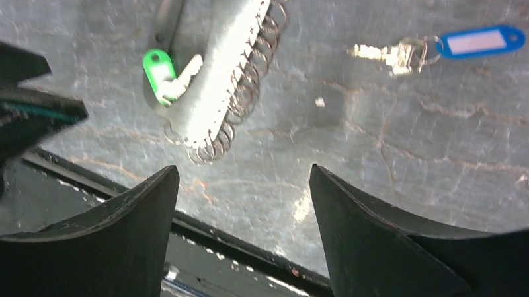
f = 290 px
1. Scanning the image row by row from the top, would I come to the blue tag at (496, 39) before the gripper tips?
yes
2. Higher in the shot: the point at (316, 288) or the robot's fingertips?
the robot's fingertips
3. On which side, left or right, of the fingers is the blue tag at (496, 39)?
right
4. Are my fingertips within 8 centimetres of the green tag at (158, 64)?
no
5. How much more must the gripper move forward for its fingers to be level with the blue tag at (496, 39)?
~8.2 centimetres
